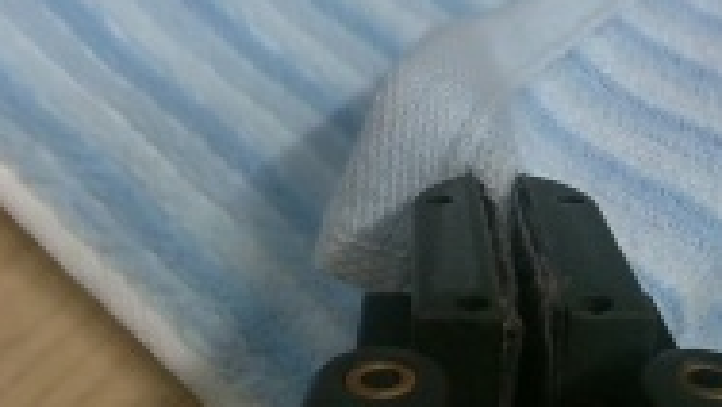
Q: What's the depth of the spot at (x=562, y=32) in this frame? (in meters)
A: 0.177m from the camera.
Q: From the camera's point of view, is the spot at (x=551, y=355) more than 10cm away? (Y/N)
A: N
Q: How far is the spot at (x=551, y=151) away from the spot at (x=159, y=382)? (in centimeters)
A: About 8.5cm.
